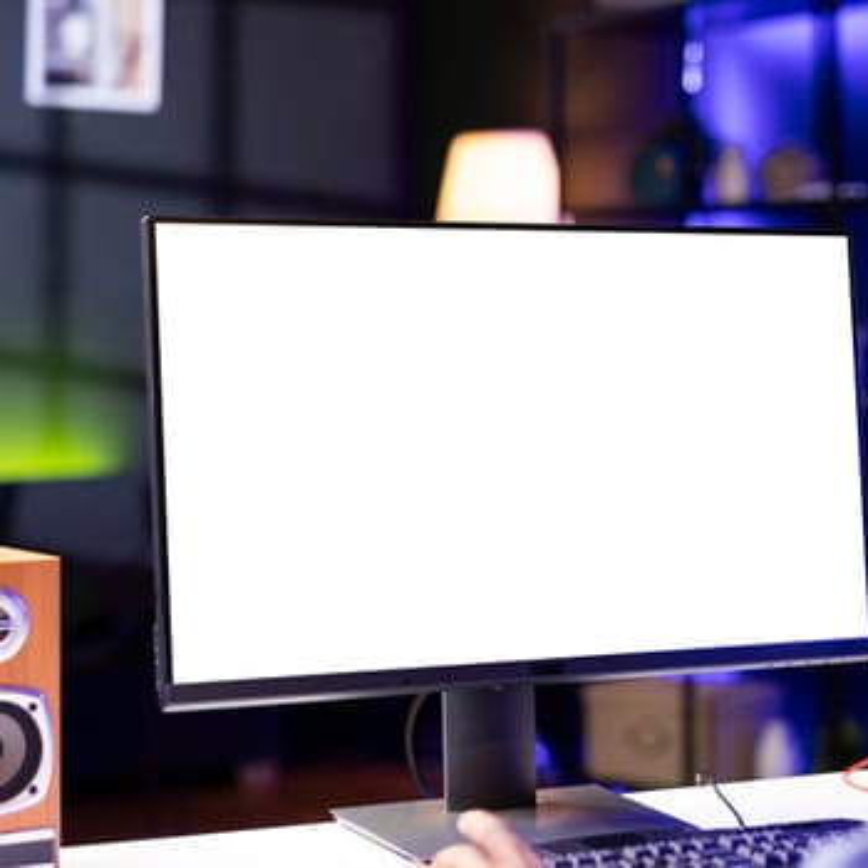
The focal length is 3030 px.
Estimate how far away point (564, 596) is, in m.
2.352
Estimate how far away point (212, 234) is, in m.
2.270
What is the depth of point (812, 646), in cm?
243.6
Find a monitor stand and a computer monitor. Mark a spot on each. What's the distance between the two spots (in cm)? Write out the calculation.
Monitor stand: pixel (497, 784), depth ≈ 240.2 cm
Computer monitor: pixel (499, 465), depth ≈ 234.4 cm
Difference in the image plane ≈ 25.5 cm
Depth difference = 240.2 - 234.4 = 5.8 cm
Total distance = sqrt(difference in the image plane^2 + depth difference^2) = sqrt(25.5^2 + 5.8^2) = 26.2 cm
